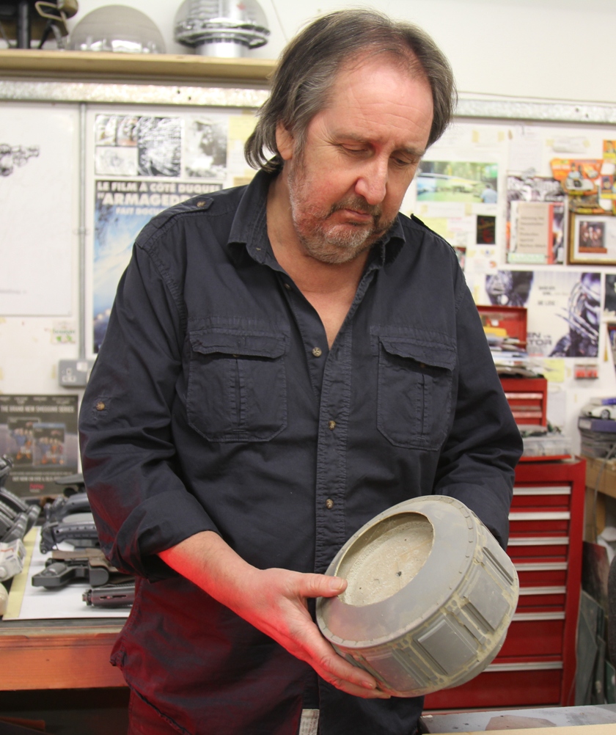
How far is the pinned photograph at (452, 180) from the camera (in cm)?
262.3
